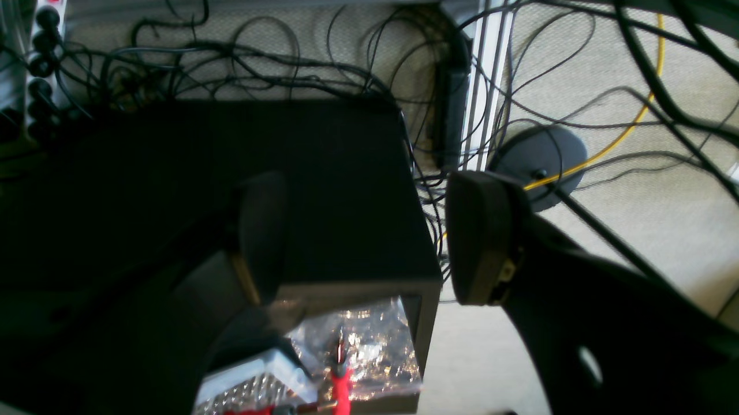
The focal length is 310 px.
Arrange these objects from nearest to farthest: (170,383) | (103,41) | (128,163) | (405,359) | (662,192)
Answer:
(170,383) → (405,359) → (128,163) → (103,41) → (662,192)

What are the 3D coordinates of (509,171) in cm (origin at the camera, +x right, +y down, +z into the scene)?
(30.6, -9.0, 71.8)

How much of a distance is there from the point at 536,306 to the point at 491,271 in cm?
1.3

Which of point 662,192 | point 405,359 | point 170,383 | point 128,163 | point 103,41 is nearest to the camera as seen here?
point 170,383

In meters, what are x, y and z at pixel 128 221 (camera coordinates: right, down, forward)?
(-0.239, 0.010, 0.301)

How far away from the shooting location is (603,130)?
708 millimetres

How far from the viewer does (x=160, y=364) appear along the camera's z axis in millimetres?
62

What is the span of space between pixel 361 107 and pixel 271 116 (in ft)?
0.501

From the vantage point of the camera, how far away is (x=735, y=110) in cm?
69.8

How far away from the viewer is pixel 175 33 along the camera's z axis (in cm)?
55.2

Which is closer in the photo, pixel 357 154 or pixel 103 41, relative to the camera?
pixel 357 154

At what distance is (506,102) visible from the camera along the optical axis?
646 mm

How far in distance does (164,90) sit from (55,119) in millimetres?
178

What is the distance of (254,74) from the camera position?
59.8 centimetres

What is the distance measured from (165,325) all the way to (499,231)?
78 mm

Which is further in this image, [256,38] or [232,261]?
[256,38]

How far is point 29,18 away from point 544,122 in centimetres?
92.2

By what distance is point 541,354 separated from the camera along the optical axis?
7.6cm

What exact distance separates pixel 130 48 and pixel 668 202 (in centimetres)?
129.2

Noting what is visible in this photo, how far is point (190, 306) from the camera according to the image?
0.227ft

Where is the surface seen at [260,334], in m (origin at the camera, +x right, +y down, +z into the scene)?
(-0.097, 0.103, 0.262)

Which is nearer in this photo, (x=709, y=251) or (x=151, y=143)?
(x=151, y=143)

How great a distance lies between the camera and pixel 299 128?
0.473 meters
